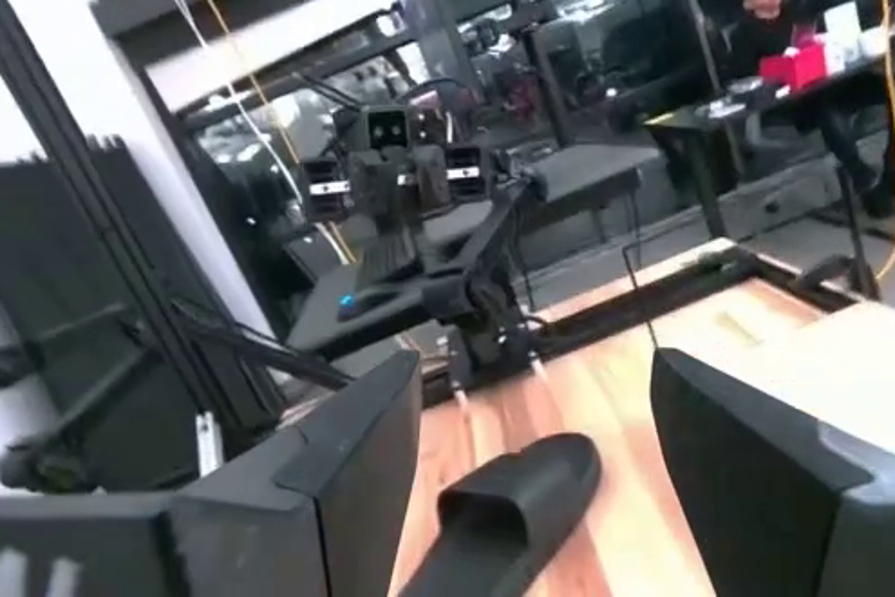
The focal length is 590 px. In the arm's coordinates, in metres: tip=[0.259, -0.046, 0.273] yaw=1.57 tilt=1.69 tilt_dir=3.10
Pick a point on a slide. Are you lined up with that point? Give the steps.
Slide: pixel (514, 485)
Where the gripper would land, going straight down: below the image
Offset right in the image: about -0.066 m
Offset up in the image: about 0.303 m
Image right, in the arm's axes = (cos(yaw), sin(yaw)) = (cos(1.57), sin(1.57)) = (0.001, 1.000)
Image up, in the arm's axes = (-sin(yaw), cos(yaw)) = (-1.000, 0.001)
Move = offset right * image right + offset up * image up = -0.066 * (0.001, 1.000) + 0.303 * (-1.000, 0.001) = (-0.303, -0.066) m
New position = tip + move = (0.259, -0.046) + (-0.303, -0.066) = (-0.044, -0.112) m
Length of the move = sqrt((-0.303)^2 + (-0.066)^2) = 0.310 m
Lined up (within 0.02 m)? 0.310 >= 0.02, so no
